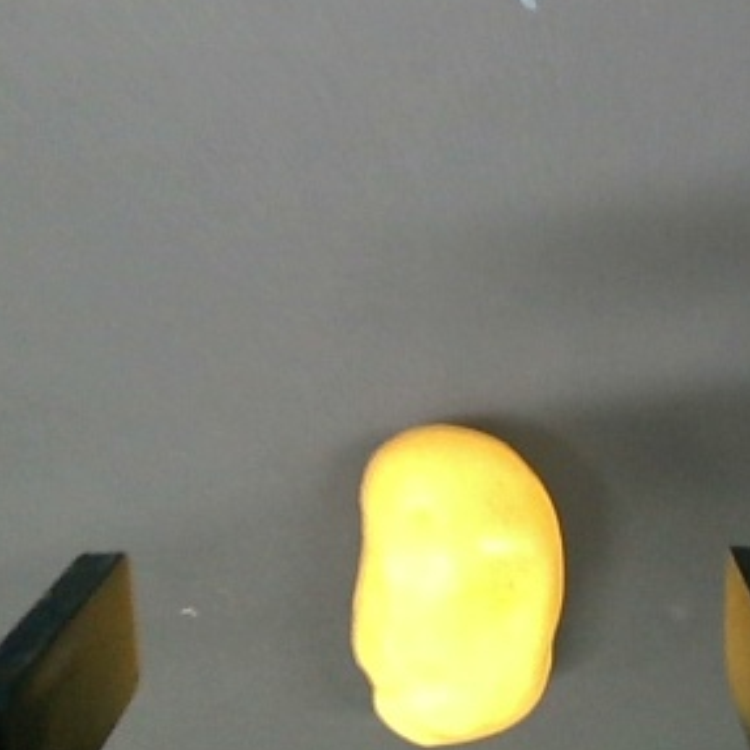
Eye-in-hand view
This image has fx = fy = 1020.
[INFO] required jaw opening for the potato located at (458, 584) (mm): 60
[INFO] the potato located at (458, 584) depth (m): 0.27
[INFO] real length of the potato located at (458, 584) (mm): 87
